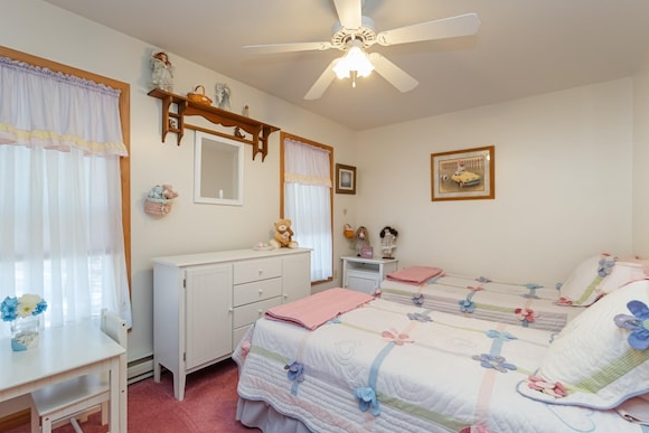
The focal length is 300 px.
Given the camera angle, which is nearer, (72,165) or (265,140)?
(72,165)

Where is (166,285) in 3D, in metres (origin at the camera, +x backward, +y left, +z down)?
(-2.05, 1.10, 0.48)

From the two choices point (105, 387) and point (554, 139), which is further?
point (554, 139)

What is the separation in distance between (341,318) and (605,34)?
8.50 feet

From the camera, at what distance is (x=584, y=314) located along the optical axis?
4.34 feet

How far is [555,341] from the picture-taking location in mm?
1349

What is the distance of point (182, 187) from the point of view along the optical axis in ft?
7.97

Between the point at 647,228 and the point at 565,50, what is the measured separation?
57.0 inches

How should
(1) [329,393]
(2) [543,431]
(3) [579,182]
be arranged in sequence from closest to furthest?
(2) [543,431], (1) [329,393], (3) [579,182]

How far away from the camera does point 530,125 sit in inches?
126

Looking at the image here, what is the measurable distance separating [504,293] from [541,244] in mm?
852

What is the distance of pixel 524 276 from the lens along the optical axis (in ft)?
10.6

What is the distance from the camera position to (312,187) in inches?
146

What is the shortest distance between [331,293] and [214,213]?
1275 millimetres

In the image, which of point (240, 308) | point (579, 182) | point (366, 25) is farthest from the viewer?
point (579, 182)

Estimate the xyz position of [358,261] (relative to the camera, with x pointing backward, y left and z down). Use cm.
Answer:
(-387, -43, 57)

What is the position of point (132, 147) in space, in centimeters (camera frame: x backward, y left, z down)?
(-215, 140, -50)

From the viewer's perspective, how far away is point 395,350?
141 centimetres

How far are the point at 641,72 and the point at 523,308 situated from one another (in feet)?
6.88

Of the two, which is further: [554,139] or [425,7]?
[554,139]

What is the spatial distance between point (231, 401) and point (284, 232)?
5.01 feet

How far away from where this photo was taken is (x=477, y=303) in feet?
8.22

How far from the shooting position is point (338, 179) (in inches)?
161
